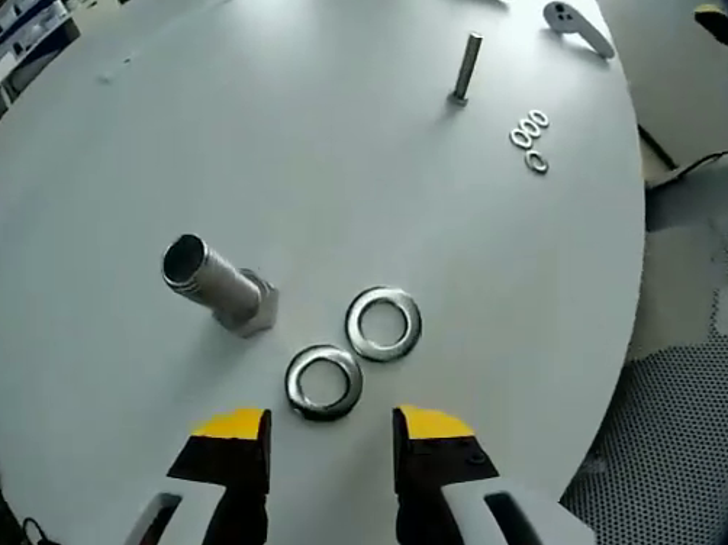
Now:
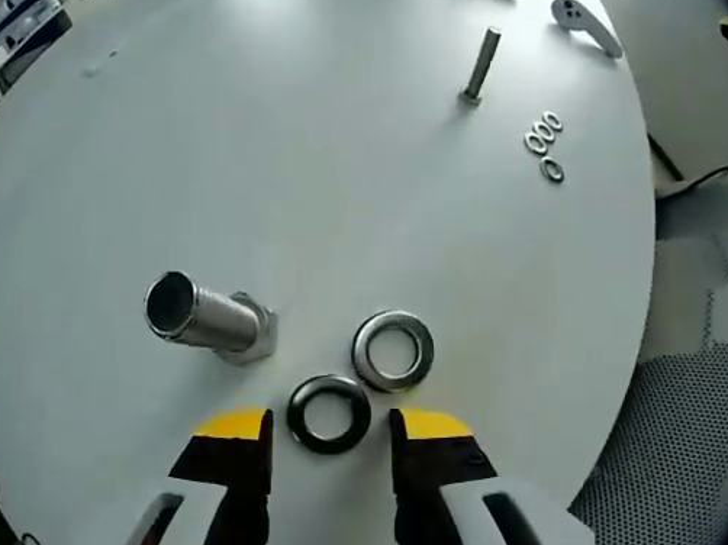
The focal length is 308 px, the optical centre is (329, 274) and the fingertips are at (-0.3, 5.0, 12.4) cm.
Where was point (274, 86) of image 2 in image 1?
[278, 90]
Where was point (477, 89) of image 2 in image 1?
[464, 90]
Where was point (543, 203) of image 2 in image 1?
[529, 195]
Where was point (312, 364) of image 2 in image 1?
[309, 335]
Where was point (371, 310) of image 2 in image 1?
[364, 286]
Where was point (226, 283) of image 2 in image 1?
[234, 264]
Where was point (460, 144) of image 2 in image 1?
[448, 140]
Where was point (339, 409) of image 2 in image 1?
[333, 377]
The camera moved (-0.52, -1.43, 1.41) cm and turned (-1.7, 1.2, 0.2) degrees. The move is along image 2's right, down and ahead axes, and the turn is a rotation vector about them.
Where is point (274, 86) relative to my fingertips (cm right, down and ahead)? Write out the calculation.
In image 1: (278, 90)
Lens distortion: too large to triangulate
Depth by eye ≈ 18.3 cm
Right of the camera ≈ -3.8 cm
Down from the camera ≈ -13.1 cm
From the fingertips = (right, down, depth) - fingertips = (-3.8, -13.1, 18.3) - (-0.3, 5.0, 12.4) = (-3.5, -18.1, 5.9) cm
Between the fingers? no
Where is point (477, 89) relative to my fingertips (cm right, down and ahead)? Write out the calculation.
In image 1: (464, 90)
Lens distortion: too large to triangulate
Depth by eye ≈ 16.0 cm
Right of the camera ≈ 9.9 cm
Down from the camera ≈ -12.4 cm
From the fingertips = (right, down, depth) - fingertips = (9.9, -12.4, 16.0) - (-0.3, 5.0, 12.4) = (10.2, -17.4, 3.6) cm
Between the fingers? no
